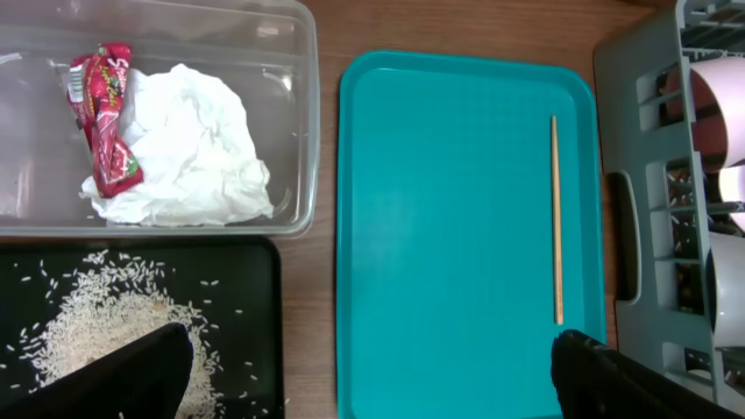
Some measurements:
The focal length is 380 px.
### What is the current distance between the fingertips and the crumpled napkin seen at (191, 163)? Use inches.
12.2

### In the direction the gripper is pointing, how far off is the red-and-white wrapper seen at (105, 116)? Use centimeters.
24.5

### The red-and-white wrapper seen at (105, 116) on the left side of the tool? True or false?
true

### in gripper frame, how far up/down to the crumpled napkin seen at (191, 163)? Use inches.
down: 1.6

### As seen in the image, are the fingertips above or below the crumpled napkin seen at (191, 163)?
below

